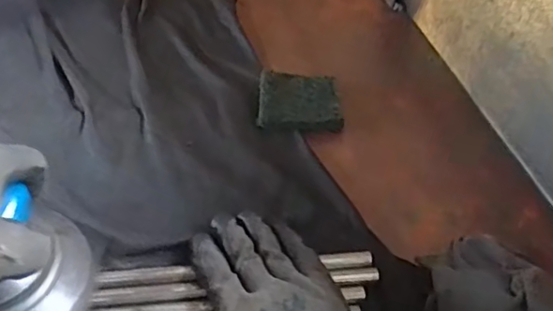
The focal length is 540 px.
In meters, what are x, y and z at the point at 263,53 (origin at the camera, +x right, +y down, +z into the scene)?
(-0.014, -0.109, 0.582)

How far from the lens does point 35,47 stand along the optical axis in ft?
1.879

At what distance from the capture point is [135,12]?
0.613m

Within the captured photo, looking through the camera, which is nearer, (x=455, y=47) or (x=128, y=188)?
(x=128, y=188)

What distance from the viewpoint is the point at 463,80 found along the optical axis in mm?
552

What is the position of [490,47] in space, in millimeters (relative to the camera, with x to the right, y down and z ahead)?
(199, -101, 505)

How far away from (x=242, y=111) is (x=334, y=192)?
0.117 meters

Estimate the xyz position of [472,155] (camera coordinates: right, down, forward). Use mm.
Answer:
(176, 0, 488)

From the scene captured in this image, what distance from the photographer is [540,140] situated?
459mm

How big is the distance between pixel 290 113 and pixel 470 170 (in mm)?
168

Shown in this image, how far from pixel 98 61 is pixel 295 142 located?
0.741 ft

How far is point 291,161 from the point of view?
47.2 cm

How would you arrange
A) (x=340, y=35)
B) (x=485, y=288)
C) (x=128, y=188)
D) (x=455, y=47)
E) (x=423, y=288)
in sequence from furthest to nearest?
(x=340, y=35)
(x=455, y=47)
(x=128, y=188)
(x=423, y=288)
(x=485, y=288)

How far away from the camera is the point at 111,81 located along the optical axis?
1.747 feet

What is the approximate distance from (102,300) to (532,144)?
0.369 m

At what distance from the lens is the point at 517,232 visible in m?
0.435

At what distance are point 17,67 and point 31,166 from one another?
27.6cm

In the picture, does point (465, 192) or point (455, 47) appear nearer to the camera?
point (465, 192)

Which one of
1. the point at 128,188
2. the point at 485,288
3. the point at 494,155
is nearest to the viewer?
the point at 485,288

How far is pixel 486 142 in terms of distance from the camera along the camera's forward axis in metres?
0.499

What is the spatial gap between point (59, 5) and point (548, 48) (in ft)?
1.680

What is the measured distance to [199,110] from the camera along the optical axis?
0.506 metres
